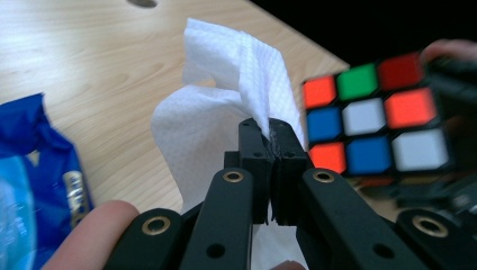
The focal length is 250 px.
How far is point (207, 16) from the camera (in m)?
0.445
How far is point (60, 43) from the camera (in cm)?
28.4
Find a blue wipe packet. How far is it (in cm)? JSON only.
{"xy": [34, 169], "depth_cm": 15.0}
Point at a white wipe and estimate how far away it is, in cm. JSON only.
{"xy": [225, 84], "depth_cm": 13.5}
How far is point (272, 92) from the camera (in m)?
0.132
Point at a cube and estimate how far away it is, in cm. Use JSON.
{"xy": [371, 118], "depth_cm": 14.4}
